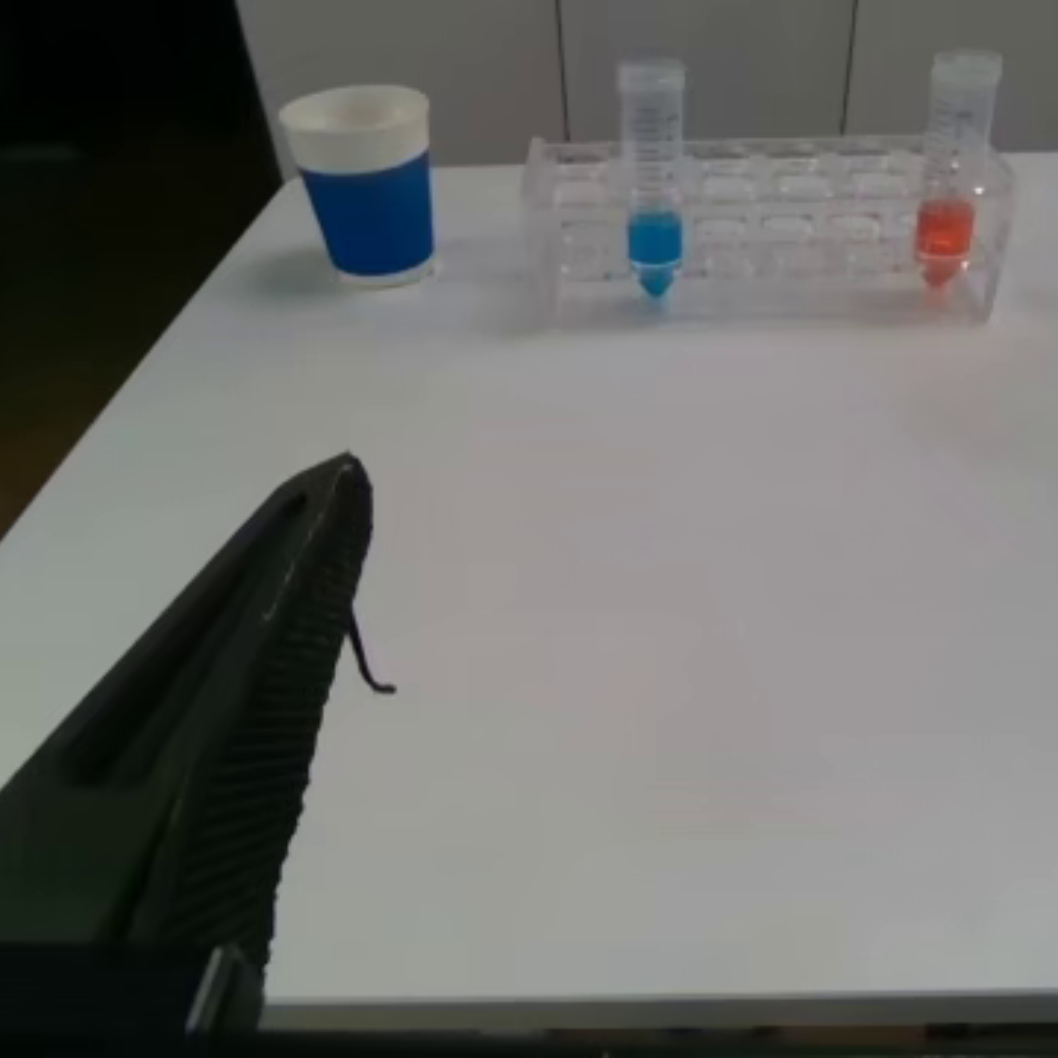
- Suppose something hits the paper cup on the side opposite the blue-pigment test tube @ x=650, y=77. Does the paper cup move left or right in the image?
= right
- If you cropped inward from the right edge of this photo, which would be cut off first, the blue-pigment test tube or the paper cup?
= the blue-pigment test tube
